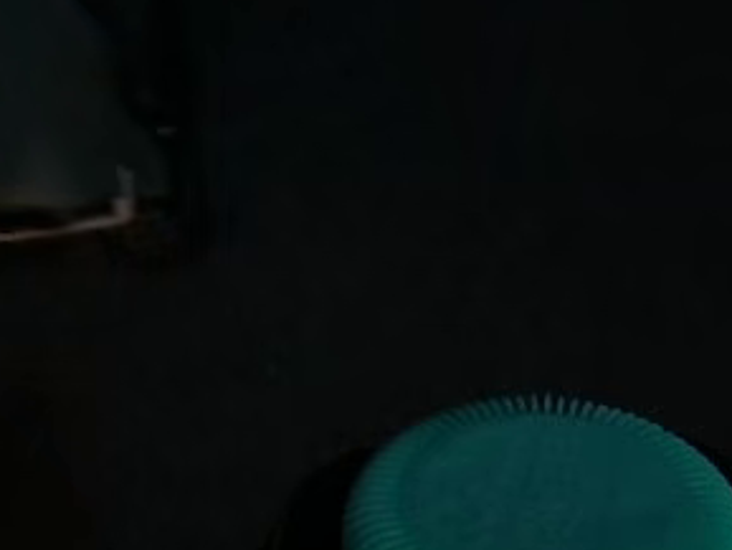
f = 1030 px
Could you estimate how far the surface at (330, 416) is from the camera, in mm?
=> Approximately 622 mm.
Could you estimate how far the surface at (566, 173) is from the camera, in mm?
=> Approximately 594 mm.
Could you estimate how far the surface at (477, 112) is from the camera, in mm?
=> Approximately 586 mm.
Could you estimate how far the surface at (282, 122) is from the camera, in mm?
=> Approximately 584 mm.
Could you estimate how far the surface at (459, 155) is from the camera, in mm?
=> Approximately 591 mm.
Could you estimate how far the surface at (403, 313) is from the camera, in mm?
=> Approximately 611 mm.
